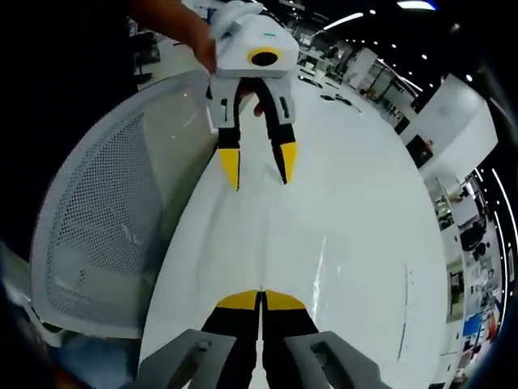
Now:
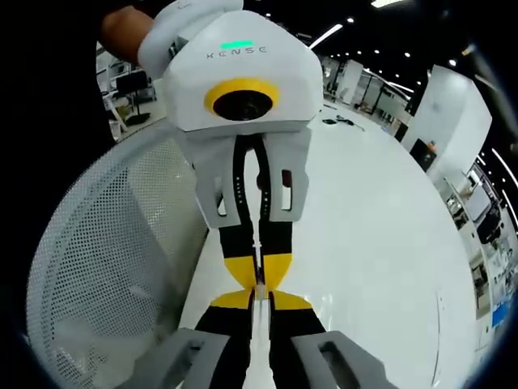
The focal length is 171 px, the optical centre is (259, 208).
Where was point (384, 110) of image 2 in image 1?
[391, 102]
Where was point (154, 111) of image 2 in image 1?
[157, 71]
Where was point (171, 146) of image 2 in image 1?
[181, 99]
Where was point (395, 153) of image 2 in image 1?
[388, 140]
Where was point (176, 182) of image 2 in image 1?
[182, 128]
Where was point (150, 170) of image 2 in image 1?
[164, 116]
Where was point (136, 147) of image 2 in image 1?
[154, 97]
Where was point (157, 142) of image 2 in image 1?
[171, 95]
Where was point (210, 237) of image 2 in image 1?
[205, 174]
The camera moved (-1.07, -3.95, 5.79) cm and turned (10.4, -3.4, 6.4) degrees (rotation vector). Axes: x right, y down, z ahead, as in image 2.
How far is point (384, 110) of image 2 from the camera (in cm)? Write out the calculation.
In image 1: (391, 102)
Lens distortion: too large to triangulate
Depth by eye ~ 376.9 cm
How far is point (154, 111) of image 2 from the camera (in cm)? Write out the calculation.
In image 1: (157, 71)
Lens distortion: too large to triangulate
Depth by eye ~ 231.3 cm
